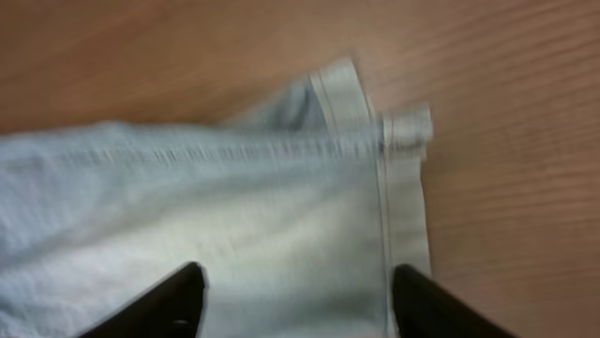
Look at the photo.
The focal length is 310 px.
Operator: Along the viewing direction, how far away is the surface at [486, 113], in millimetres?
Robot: 233 mm.
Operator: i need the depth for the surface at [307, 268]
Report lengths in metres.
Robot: 0.274 m.
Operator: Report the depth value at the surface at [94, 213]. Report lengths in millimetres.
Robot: 313 mm.
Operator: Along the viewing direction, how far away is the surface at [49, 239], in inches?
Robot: 12.8 in.
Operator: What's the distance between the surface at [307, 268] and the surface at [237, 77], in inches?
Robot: 7.3 in.
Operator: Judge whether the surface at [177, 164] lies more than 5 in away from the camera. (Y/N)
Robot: Y.
